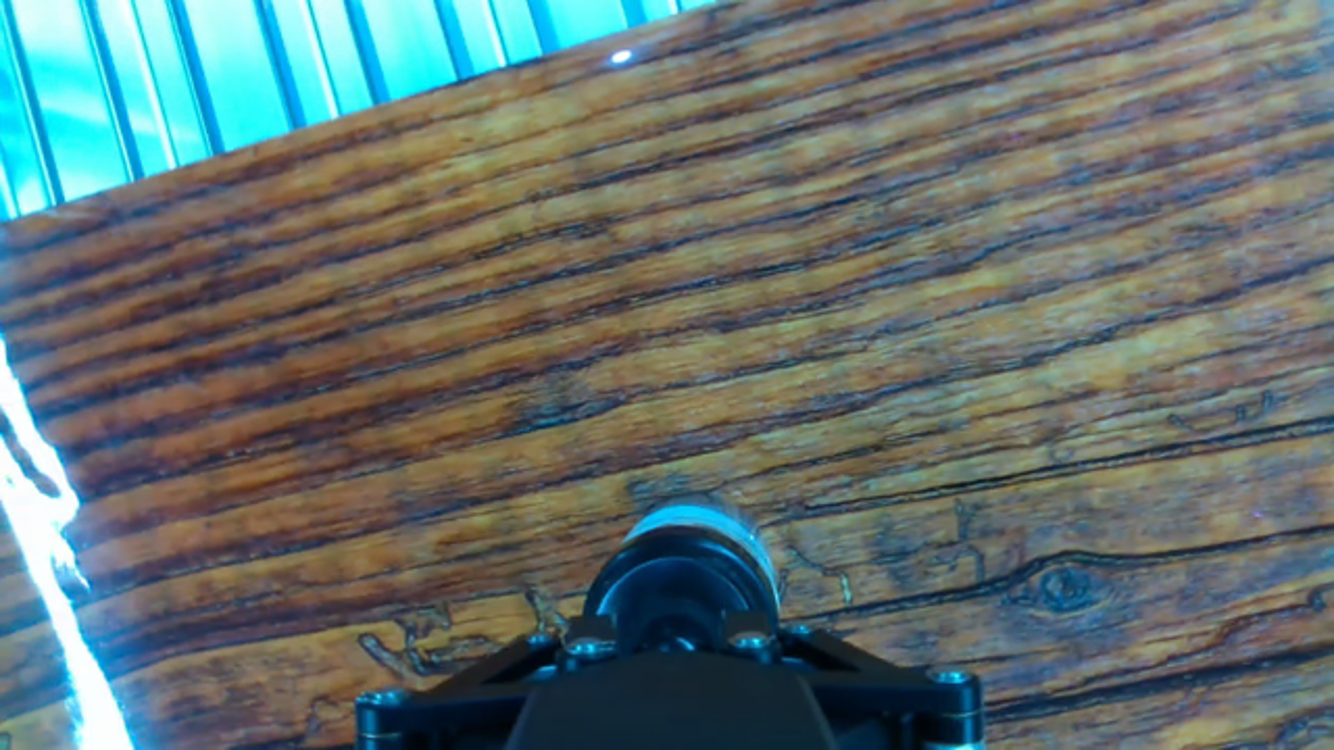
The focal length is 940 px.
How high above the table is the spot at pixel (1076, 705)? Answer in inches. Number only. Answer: 0.0
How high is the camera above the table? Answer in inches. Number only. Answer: 16.4
